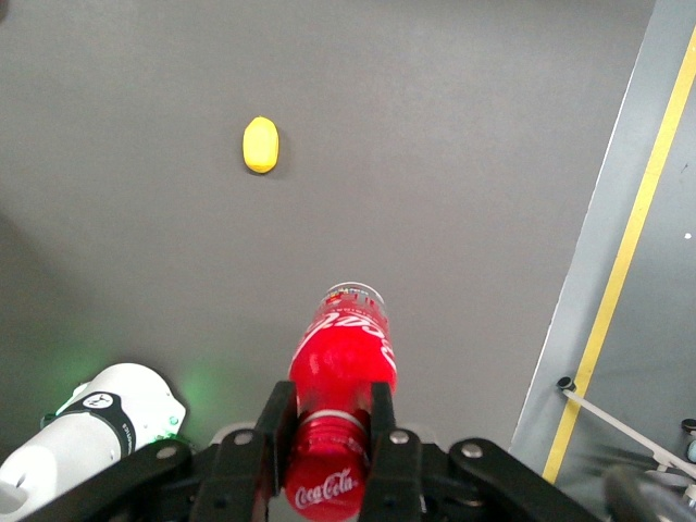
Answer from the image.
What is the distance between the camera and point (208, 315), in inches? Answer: 27.8 in.
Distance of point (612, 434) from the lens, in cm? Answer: 153.2 cm from the camera.
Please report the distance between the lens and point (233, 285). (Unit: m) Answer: About 0.699 m.
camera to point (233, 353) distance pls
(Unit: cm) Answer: I'd estimate 71.7 cm.
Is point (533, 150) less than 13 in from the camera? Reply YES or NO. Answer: NO
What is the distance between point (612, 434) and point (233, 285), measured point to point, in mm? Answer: About 1548 mm.
